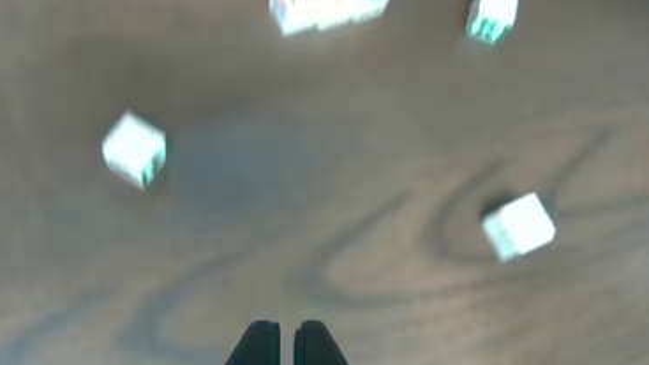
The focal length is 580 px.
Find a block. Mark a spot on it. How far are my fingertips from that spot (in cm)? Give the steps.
Where the fingertips would meet: at (277, 349), depth ≈ 9.5 cm
Block: at (134, 138), depth ≈ 37.0 cm
Ahead = object depth - fingertip depth = 37.0 - 9.5 = 27.5 cm
Right of the fingertips ≈ -9.5 cm
Down from the fingertips ≈ -3.9 cm
Distance = √(ahead² + right² + down²) = √(27.5² + (-9.5)² + (-3.9)²) = 29.4 cm
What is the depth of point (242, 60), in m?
0.438
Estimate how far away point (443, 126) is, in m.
0.441
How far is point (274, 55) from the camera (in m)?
0.444
